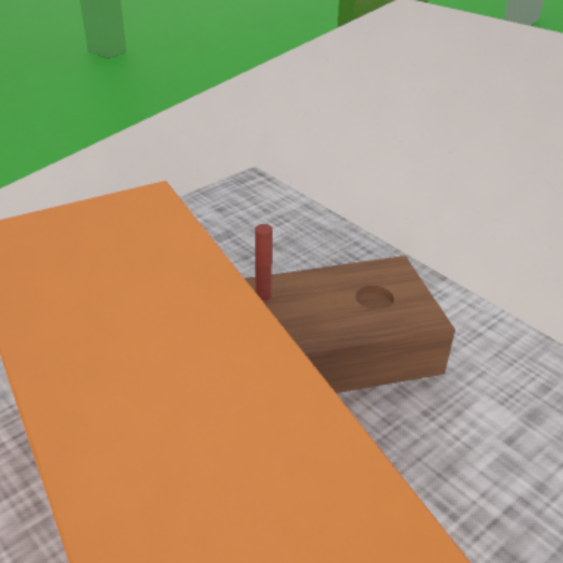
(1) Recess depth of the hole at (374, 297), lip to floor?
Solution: roughly 4 millimetres
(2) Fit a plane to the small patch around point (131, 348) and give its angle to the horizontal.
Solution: roughly 0 deg
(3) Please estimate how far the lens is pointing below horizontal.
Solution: roughly 37 deg
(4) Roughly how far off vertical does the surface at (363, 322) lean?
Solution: roughly 90 deg
